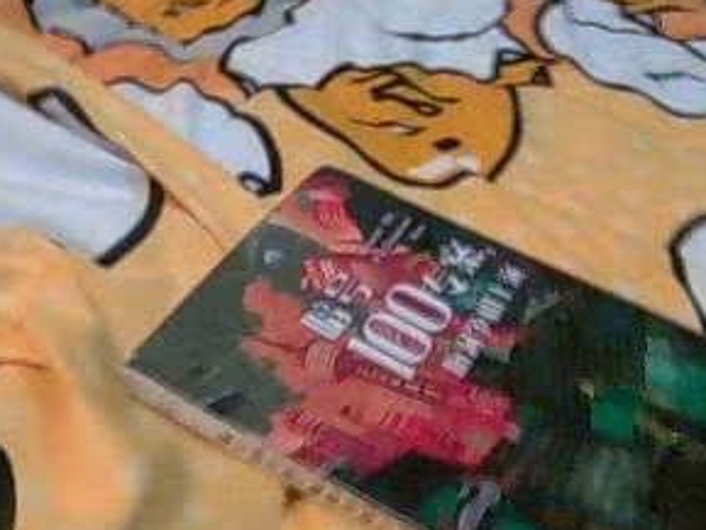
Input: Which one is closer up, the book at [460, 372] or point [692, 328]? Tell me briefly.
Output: The book at [460, 372], by the look of it.
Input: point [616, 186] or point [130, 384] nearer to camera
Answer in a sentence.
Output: The nearer one is point [130, 384].
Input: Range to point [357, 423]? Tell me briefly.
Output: Depth: 29.8 cm.
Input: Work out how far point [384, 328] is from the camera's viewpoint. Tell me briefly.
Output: Depth: 33.3 cm.
